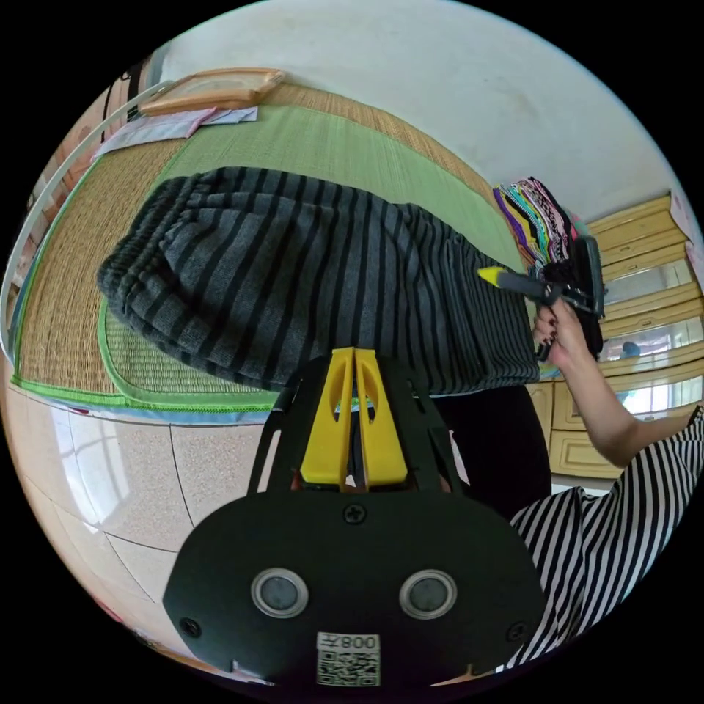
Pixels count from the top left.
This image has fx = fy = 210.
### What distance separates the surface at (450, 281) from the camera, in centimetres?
31.8 cm

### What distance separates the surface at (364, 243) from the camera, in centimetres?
23.5 cm

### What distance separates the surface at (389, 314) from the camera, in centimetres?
23.1 cm

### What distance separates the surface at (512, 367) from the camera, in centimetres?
33.1 cm

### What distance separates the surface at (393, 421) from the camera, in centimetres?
8.1 cm

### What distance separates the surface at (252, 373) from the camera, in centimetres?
15.0 cm

